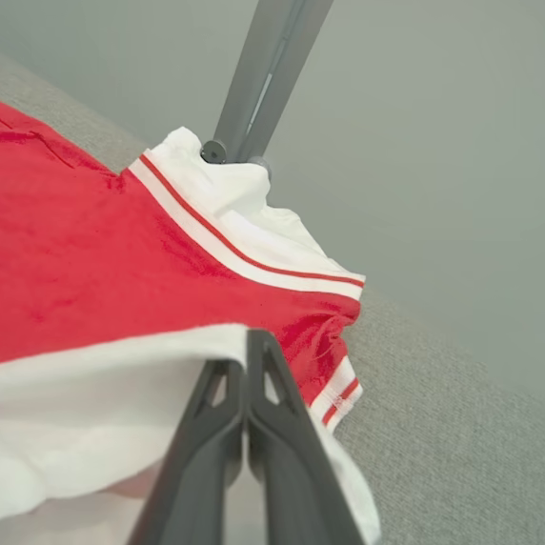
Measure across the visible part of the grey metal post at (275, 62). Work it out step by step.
True span ≈ 6.7 cm
Edges: (243, 48), (298, 73)
Apparent span = √((298 − 243)² + (73 − 48)²) = 60 px
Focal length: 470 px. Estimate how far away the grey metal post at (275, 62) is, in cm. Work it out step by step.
Depth = focal length × true span ÷ apparent span = 470 × 6.7 ÷ 60 = 52.5 cm
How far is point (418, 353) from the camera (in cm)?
30.0
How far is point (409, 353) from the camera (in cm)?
29.6
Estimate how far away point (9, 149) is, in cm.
27.4
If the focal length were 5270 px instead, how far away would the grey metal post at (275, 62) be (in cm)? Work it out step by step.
Depth = focal length × true span ÷ apparent span = 5270 × 6.7 ÷ 60 = 588.5 cm
